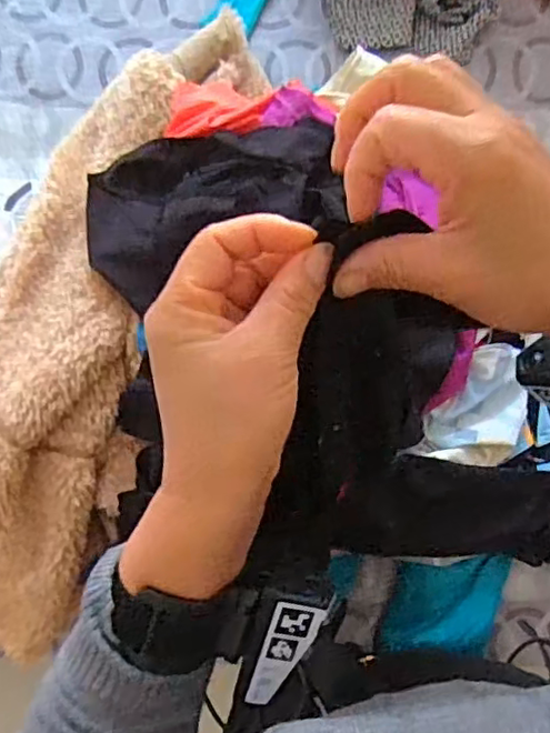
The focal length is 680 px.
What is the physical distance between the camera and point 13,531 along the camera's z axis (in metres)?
0.75

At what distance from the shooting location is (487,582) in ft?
2.63

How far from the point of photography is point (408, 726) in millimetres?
229

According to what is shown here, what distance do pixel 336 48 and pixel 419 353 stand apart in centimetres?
51.4

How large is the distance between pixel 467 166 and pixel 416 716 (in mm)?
200

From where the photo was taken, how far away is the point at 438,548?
2.588 ft

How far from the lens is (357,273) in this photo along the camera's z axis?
0.28m

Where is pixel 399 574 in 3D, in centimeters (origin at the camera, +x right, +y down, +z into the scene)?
(15.2, 25.4, 79.3)

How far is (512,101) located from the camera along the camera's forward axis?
3.199 feet

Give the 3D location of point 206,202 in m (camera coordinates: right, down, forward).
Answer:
(-0.074, -0.178, 0.786)

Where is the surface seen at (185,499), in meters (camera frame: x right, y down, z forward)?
(-0.036, 0.055, 0.275)

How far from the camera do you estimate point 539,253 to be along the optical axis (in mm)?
244

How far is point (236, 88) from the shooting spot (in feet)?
2.94

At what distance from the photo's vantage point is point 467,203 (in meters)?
0.25
